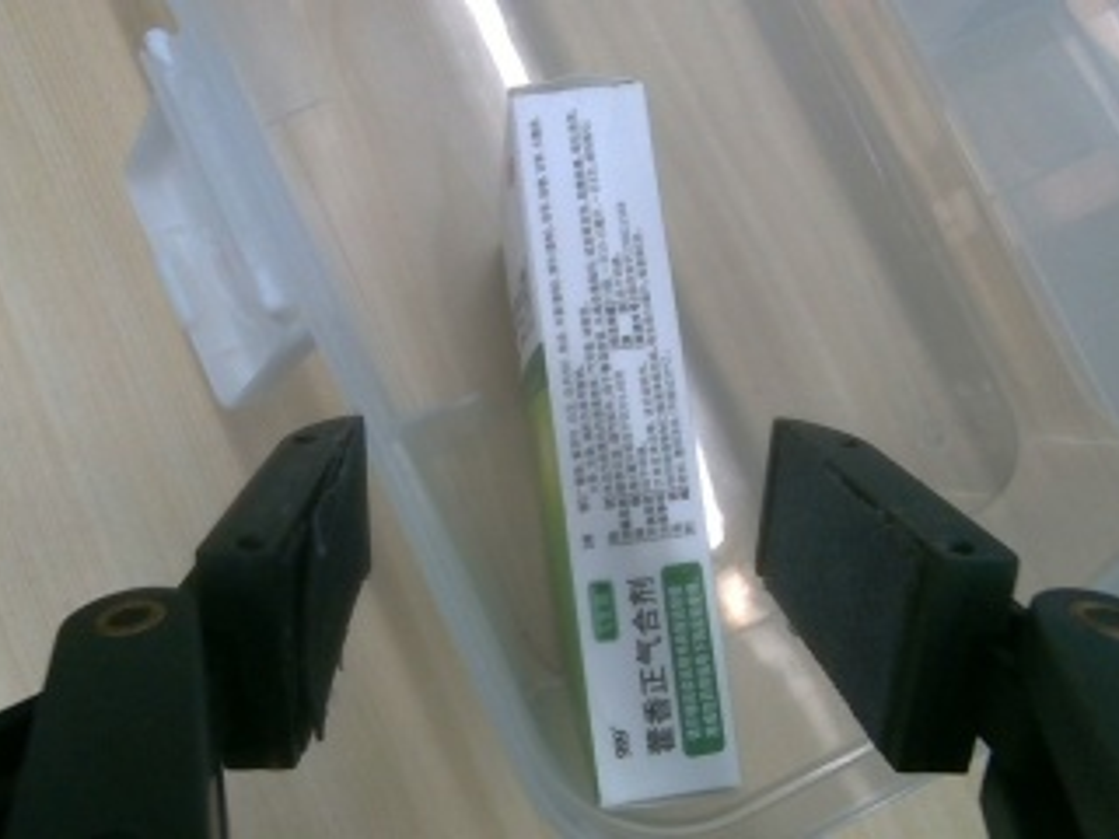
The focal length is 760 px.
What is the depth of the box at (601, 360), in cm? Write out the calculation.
Actual size ≈ 13.9 cm
Edges: (561, 86), (665, 795)
Size in pixels = √((665 − 561)² + (795 − 86)²) = 717 px
Depth = focal length × actual size / size in pixels = 760 × 13.9 / 717 = 14.7 cm
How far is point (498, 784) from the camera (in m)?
0.24
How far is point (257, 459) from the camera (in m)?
0.24
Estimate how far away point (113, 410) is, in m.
0.24
